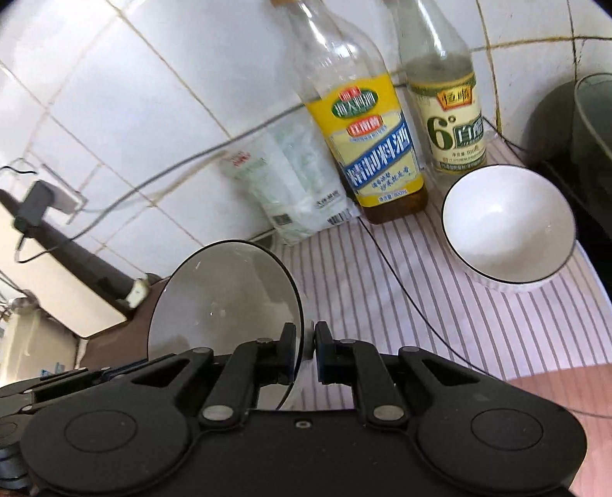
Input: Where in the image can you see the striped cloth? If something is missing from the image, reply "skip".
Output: <481, 329>
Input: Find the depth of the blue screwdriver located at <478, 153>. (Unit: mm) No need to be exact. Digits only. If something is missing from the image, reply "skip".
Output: skip
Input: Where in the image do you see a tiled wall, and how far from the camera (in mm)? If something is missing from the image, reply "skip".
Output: <132, 93>, 228 millimeters
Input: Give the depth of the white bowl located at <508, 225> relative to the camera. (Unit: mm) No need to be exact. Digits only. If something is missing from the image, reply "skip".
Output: 221
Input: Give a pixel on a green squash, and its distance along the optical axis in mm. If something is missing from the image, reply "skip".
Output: skip
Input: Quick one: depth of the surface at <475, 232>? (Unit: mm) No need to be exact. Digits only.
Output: 233
